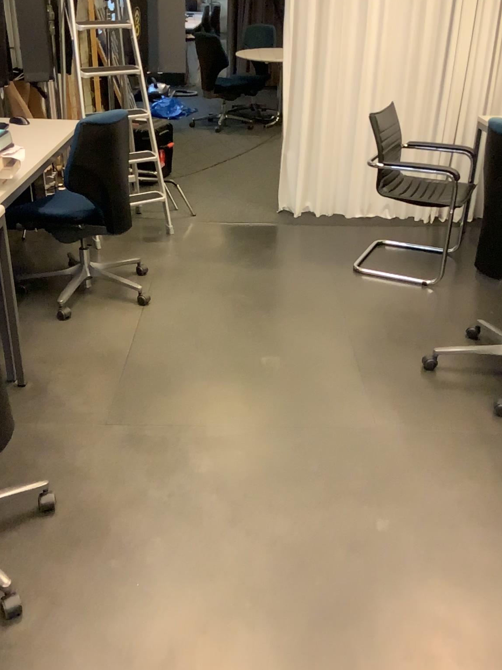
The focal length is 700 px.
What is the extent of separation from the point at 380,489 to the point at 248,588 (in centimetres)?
59

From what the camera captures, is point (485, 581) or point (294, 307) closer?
point (485, 581)

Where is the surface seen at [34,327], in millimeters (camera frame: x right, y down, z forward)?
(-975, -33, 3133)

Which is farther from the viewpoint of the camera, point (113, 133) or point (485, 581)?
point (113, 133)

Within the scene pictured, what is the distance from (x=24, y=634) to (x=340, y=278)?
8.26 ft

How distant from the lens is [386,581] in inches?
75.2

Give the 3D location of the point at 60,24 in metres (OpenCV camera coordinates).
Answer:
(-1.07, -1.74, 3.83)

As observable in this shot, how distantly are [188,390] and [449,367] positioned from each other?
1083 millimetres

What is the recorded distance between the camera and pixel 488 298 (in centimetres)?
347

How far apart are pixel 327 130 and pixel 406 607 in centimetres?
332

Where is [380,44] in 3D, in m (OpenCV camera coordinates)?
(0.80, -1.79, 4.24)

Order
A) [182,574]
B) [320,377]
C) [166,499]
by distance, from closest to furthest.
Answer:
[182,574] → [166,499] → [320,377]

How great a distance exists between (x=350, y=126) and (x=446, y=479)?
2.81 metres

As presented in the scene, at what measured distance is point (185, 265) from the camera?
3894 mm

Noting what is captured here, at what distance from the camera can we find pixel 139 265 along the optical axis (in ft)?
12.7

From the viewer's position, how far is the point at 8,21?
3.67m

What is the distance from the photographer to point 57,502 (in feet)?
7.06

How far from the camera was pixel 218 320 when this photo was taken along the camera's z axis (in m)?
3.30

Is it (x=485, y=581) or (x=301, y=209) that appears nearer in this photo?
(x=485, y=581)

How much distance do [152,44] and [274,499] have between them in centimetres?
296

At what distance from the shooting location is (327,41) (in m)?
4.21

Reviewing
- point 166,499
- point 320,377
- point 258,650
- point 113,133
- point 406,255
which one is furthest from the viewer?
point 406,255

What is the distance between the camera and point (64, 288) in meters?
3.36
